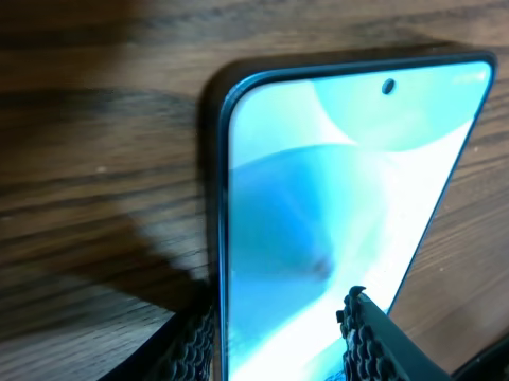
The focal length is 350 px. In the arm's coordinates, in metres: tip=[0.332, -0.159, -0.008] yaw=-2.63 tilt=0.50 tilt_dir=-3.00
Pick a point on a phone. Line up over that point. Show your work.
Phone: at (341, 133)
Where the gripper would land: (259, 311)
Error right in the image ~ 0.018 m
Error up in the image ~ 0.051 m
Image right, in the arm's axes = (cos(yaw), sin(yaw)) = (cos(-2.63), sin(-2.63)) = (-0.872, -0.490)
Image up, in the arm's axes = (-sin(yaw), cos(yaw)) = (0.490, -0.872)
Move = error right * image right + error up * image up = 0.018 * (-0.872, -0.490) + 0.051 * (0.490, -0.872) = (0.009, -0.053) m
Goal = tip + move = (0.332, -0.159) + (0.009, -0.053) = (0.341, -0.212) m
Distance to move = sqrt(0.009**2 + (-0.053)**2) = 0.054 m
Already lined up (within 0.02 m)? 0.054 >= 0.02, so no
